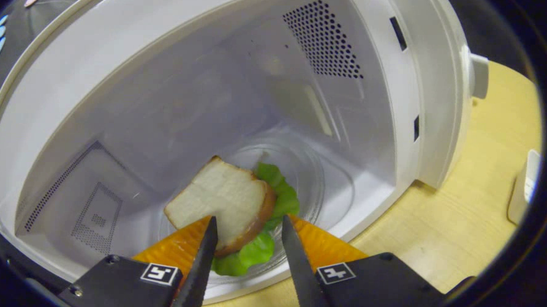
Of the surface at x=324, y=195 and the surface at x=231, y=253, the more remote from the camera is the surface at x=324, y=195.
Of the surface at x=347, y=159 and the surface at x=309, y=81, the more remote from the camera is the surface at x=347, y=159.
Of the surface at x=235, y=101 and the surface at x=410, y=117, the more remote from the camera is the surface at x=235, y=101.
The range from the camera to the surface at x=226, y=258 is 5.0 inches.
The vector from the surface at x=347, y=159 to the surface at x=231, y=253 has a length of 6.1 inches.
